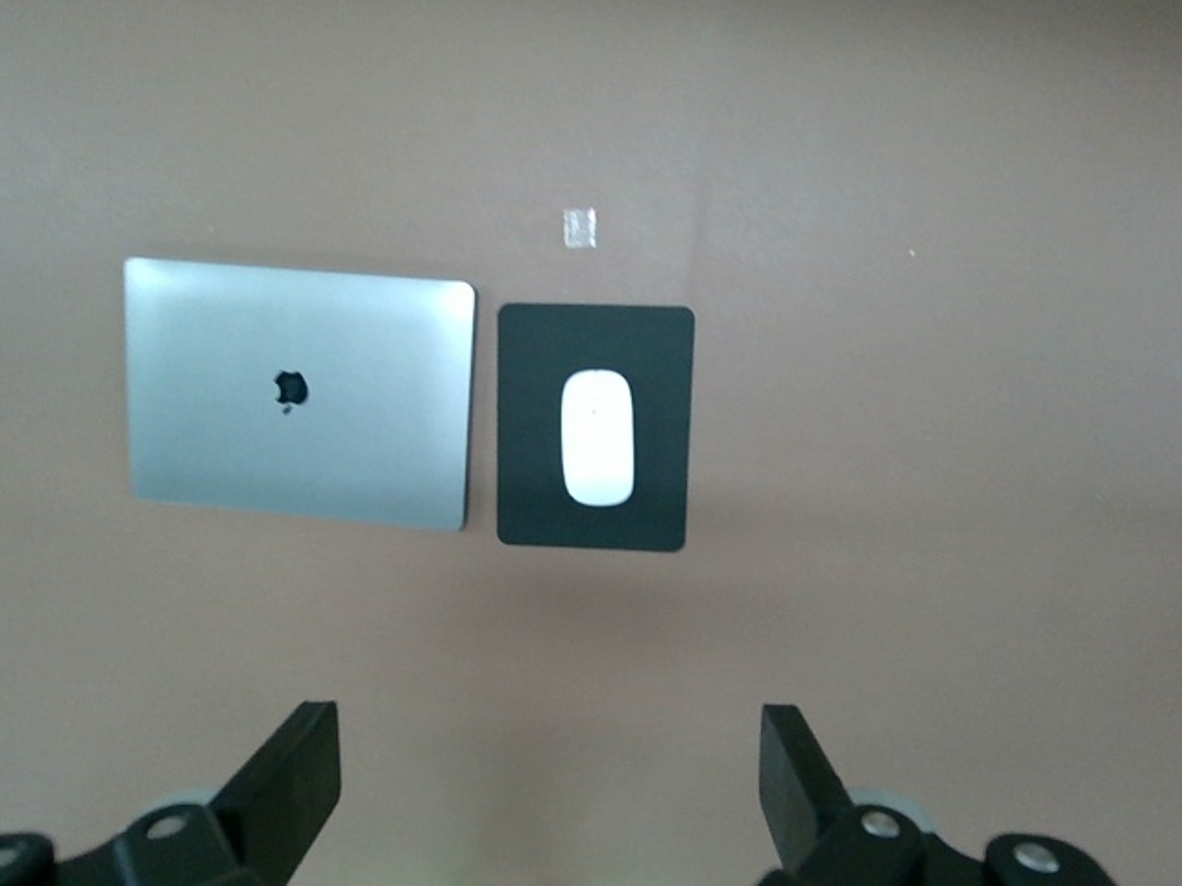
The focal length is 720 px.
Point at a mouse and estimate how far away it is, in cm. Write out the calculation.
Location: (597, 395)
Endpoints: (598, 370), (598, 506)
Size in pixels = 506 - 370 = 136 px
Physical size ≈ 11.5 cm
Depth = focal length × physical size / size in pixels = 720 × 11.5 / 136 = 60.9 cm
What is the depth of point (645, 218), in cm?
57.5
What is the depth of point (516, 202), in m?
0.580
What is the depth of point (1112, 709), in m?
0.612
